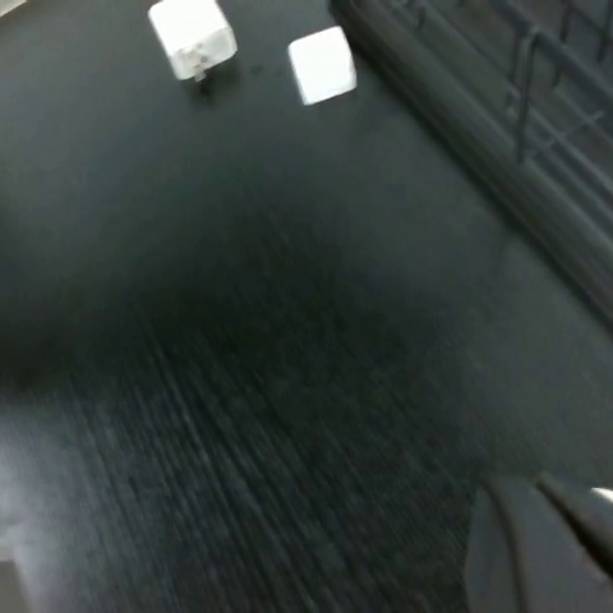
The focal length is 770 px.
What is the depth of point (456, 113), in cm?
48.7
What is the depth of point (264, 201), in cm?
50.2
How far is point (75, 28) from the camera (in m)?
0.613
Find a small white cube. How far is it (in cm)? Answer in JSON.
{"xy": [319, 56], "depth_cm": 51.7}
